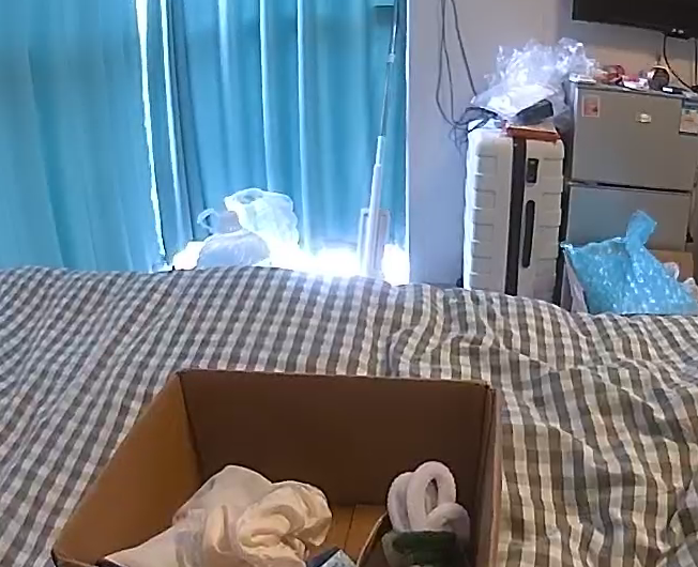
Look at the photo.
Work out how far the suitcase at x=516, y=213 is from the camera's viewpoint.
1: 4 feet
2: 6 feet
2
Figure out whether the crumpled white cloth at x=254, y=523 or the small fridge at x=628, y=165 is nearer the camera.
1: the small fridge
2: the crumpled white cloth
2
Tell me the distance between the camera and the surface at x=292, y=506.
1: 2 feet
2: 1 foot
2
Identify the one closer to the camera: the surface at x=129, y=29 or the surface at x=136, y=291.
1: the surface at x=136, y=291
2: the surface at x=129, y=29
1
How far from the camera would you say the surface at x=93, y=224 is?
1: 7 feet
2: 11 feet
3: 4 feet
1
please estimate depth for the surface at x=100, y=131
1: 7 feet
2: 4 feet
1
